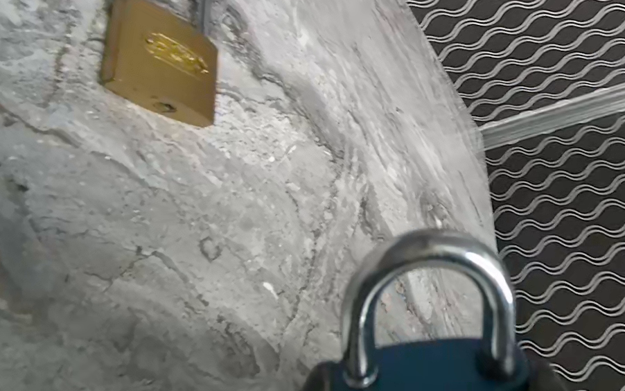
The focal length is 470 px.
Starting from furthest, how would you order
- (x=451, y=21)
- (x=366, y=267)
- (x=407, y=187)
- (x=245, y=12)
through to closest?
1. (x=451, y=21)
2. (x=407, y=187)
3. (x=245, y=12)
4. (x=366, y=267)

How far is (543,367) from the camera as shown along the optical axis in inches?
3.45

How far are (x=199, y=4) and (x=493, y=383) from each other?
271 mm

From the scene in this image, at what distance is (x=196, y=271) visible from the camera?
26.4cm

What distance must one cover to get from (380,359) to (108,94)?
19.3 centimetres

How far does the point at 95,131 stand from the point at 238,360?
0.13m

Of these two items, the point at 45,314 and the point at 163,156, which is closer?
the point at 45,314

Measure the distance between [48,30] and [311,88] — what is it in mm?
196

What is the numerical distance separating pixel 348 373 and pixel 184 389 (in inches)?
6.88

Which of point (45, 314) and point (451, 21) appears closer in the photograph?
point (45, 314)

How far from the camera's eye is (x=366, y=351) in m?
0.09

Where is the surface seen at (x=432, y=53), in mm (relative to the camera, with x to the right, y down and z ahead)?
(200, -224, 739)

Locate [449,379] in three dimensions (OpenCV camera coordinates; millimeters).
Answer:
(26, 32, 89)

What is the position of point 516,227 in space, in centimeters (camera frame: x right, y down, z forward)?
(40.1, 6.2, 86.7)

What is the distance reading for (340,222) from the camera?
1.267 feet

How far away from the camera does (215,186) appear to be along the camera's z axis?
28.5 centimetres

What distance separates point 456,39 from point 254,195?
1.941ft

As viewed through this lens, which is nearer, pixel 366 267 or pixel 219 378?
pixel 366 267

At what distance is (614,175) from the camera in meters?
0.78

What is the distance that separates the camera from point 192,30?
26.6cm

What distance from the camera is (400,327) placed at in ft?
1.43

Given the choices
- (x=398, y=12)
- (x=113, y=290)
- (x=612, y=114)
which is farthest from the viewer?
(x=612, y=114)

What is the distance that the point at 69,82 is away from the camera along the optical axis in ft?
0.74
